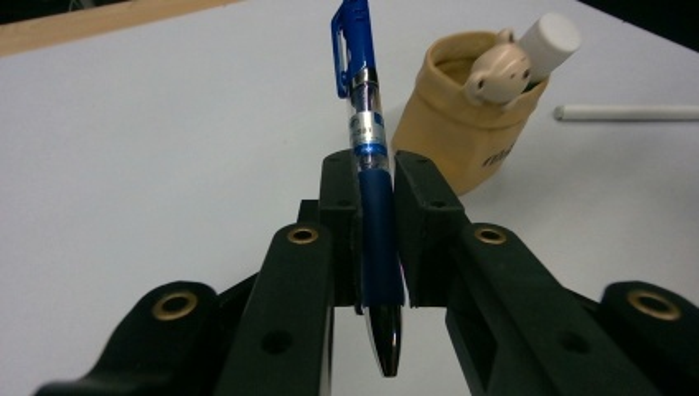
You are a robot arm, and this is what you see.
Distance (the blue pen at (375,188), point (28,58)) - 14.4in
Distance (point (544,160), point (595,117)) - 3.2in
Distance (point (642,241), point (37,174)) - 15.6in
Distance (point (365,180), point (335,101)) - 8.4in
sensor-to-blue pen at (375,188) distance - 3.9in
